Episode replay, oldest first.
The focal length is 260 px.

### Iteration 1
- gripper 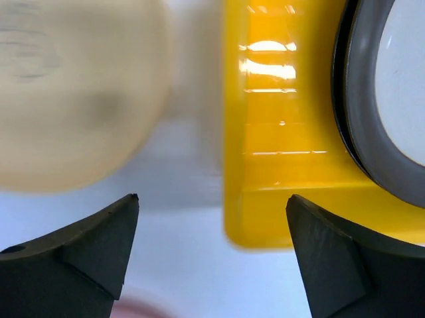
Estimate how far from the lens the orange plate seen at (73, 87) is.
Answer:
7.2 inches
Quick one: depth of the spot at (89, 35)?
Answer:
6.7 inches
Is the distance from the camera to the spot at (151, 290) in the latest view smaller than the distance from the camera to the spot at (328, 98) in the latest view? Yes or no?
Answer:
no
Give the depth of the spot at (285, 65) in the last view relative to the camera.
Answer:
7.3 inches

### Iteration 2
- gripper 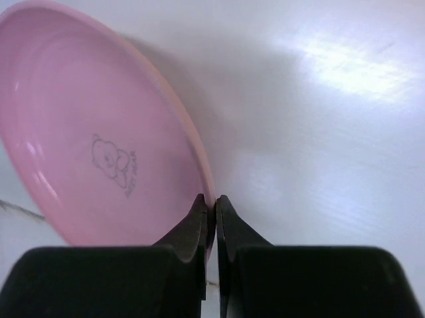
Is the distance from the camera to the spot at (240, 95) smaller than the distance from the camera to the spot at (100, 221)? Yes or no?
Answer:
yes

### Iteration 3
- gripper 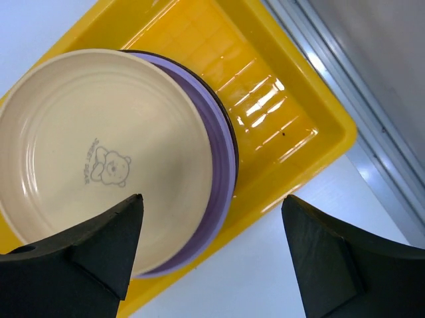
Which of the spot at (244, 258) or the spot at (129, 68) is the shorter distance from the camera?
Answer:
the spot at (129, 68)
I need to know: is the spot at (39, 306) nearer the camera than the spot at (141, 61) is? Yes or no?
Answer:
yes
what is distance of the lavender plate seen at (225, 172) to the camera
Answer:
8.8 inches

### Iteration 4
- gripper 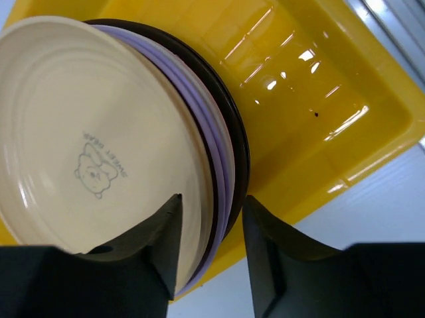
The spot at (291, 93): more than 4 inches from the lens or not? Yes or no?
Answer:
yes
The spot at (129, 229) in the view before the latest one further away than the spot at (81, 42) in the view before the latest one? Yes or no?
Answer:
no
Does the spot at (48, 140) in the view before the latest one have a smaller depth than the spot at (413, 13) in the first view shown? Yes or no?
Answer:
no
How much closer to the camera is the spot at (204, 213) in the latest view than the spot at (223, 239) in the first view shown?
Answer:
3.7 inches
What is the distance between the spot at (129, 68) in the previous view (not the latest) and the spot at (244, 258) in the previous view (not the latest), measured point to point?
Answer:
9.8 inches
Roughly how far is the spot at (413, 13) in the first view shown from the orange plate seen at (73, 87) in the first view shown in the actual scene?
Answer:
9.1 inches
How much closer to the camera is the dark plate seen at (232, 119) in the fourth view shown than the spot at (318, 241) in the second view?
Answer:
1.3 inches
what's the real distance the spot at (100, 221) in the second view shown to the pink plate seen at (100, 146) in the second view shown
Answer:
2.7 inches
